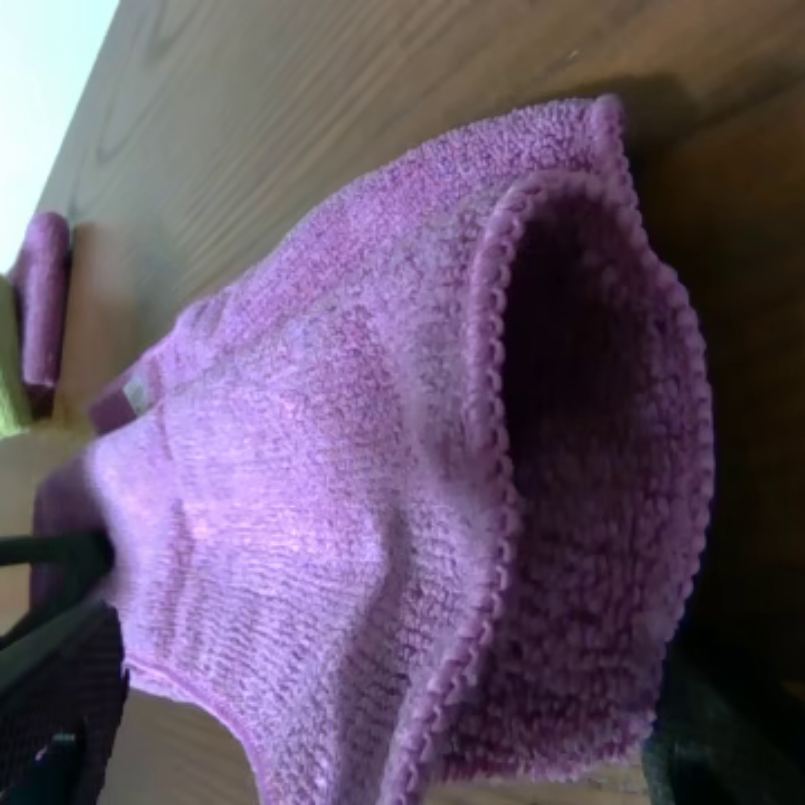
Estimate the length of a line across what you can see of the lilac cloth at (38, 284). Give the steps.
Physical size ≈ 13.8 cm
Edge pixels: (32, 410), (42, 213)
Size in pixels = √((42 − 32)² + (410 − 213)²) = 197 px
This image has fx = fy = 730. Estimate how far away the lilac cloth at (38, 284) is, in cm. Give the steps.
Depth = focal length × physical size ÷ size in pixels = 730 × 13.8 ÷ 197 = 51.1 cm
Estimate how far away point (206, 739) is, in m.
0.22
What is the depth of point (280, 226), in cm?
21.6
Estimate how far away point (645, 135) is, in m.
0.11
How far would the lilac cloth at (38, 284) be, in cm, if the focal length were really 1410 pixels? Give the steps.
Depth = focal length × physical size ÷ size in pixels = 1410 × 13.8 ÷ 197 = 98.8 cm
